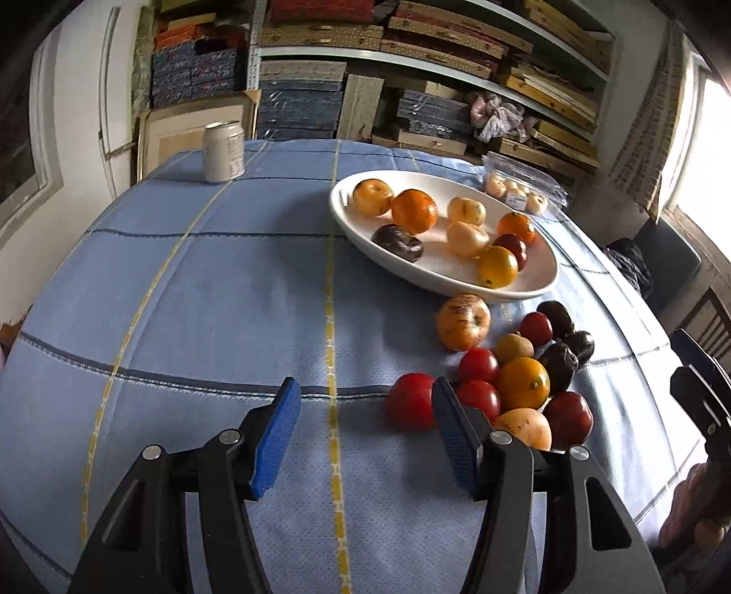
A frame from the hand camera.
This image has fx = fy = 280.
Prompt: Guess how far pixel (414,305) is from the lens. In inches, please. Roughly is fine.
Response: About 9 inches

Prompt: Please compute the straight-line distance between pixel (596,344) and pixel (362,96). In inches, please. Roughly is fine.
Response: About 53 inches

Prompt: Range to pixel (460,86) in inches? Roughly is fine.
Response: About 41 inches

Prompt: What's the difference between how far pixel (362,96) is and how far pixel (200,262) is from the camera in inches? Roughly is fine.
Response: About 32 inches

